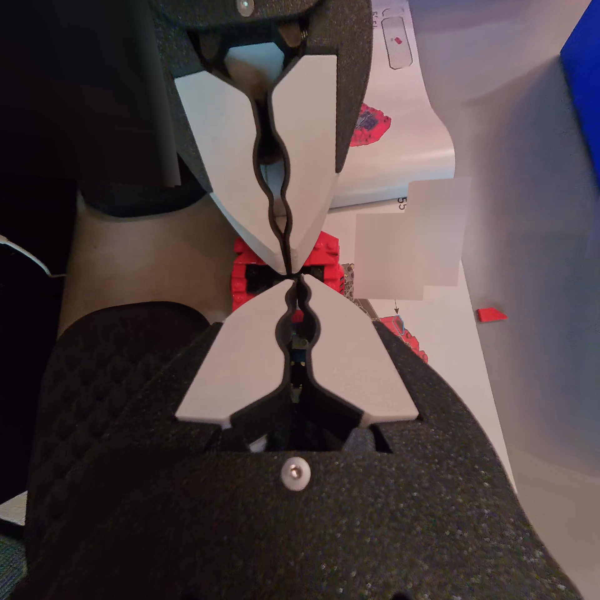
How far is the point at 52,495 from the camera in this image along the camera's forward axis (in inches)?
6.15

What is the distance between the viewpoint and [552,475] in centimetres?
13.8

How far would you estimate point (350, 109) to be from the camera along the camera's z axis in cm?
10.4

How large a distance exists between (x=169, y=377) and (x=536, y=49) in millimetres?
316

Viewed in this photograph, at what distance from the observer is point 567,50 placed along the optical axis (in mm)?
173

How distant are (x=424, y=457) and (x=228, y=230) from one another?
18.7cm

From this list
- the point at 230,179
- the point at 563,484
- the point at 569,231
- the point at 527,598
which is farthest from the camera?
the point at 569,231

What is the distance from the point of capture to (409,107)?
188 mm

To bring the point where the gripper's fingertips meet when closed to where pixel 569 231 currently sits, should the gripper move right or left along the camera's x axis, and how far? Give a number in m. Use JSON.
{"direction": "right", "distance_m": 0.171}

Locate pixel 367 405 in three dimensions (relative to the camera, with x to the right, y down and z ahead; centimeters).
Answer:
(1.8, 2.8, 6.6)

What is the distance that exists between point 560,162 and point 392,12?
0.182 metres

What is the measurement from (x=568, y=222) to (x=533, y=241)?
0.024 m

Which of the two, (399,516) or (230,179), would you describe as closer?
(399,516)

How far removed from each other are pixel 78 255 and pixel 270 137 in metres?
0.197

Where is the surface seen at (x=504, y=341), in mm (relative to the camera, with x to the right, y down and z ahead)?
(125, 25, 153)

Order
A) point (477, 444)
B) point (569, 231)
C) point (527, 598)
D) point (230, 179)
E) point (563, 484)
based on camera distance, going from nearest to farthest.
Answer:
point (527, 598) → point (477, 444) → point (230, 179) → point (563, 484) → point (569, 231)

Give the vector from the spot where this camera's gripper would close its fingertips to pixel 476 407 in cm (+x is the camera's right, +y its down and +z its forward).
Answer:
(10.5, 7.3, 0.5)

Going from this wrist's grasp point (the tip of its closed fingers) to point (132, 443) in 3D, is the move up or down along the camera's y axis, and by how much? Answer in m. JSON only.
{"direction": "down", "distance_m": 0.043}

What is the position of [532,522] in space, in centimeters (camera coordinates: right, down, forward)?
(12.4, 11.9, 13.5)

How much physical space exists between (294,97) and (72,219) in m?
0.229

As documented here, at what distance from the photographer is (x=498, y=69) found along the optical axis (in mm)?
186

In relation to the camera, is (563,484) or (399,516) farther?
(563,484)

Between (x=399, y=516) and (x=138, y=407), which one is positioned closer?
(x=399, y=516)

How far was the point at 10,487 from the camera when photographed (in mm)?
186

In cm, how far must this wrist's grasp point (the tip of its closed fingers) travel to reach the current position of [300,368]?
5.6

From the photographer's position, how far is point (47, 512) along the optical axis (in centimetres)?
15.4

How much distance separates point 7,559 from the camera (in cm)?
21.2
